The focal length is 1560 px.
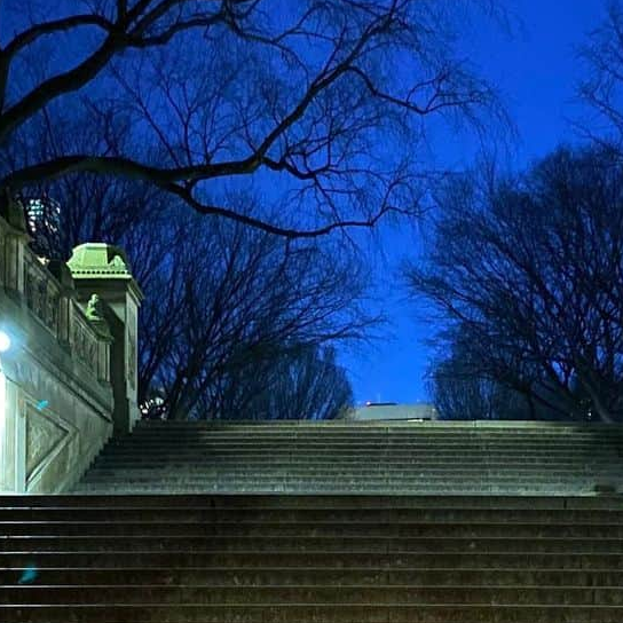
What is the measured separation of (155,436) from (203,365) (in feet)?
57.0

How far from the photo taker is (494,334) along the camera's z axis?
39447 millimetres

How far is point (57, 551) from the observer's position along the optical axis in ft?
39.3

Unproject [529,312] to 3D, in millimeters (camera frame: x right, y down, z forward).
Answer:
(5470, 14, 38777)

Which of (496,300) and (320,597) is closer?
(320,597)

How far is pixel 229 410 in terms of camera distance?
47.1 meters

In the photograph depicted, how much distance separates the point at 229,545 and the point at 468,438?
10.9 m

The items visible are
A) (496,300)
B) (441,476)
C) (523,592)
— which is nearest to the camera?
(523,592)

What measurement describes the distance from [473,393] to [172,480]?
35380mm

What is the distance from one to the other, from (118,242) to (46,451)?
66.1 ft

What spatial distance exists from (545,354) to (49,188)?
12981 mm

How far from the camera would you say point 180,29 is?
24867 millimetres

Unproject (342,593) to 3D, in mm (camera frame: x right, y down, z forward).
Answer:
(221, 1971, 10852)

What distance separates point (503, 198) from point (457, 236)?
1.59 m

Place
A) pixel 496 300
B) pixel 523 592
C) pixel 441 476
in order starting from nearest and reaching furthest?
pixel 523 592
pixel 441 476
pixel 496 300

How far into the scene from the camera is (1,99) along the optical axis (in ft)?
77.1

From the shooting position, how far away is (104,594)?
1099 cm

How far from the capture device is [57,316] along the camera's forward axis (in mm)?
22581

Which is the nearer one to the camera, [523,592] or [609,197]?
[523,592]

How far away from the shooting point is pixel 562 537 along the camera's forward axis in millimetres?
12104

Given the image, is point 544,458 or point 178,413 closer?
point 544,458

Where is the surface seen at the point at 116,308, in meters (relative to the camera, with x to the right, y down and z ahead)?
(-3.38, -0.05, 27.29)

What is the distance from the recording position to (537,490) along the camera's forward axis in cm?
2047
